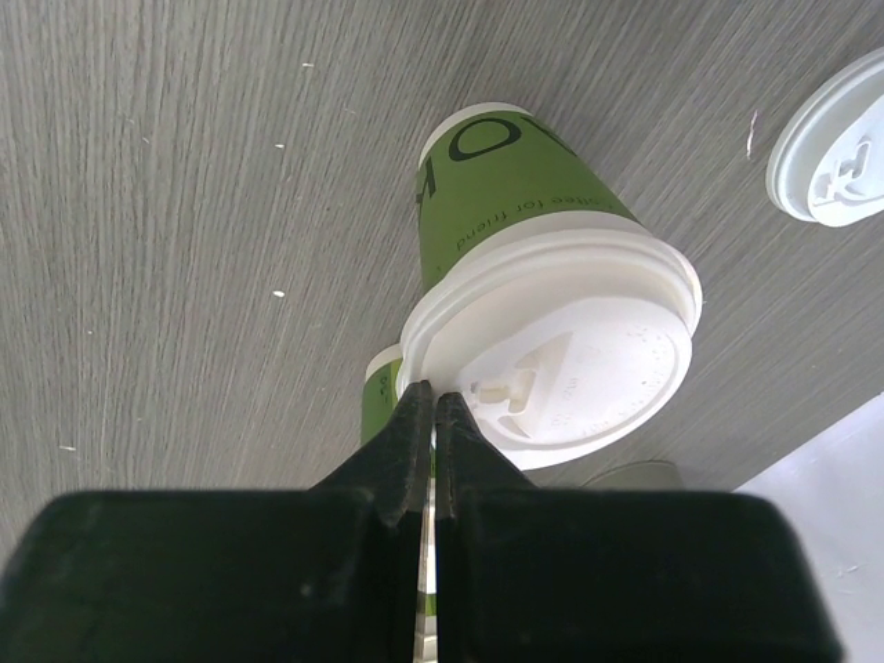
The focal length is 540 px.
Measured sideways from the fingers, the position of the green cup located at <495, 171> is 18 millimeters right.
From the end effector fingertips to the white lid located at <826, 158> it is 222 millimeters.
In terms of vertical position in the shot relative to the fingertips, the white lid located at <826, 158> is further up.
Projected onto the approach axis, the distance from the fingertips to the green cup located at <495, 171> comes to 65 millimeters.
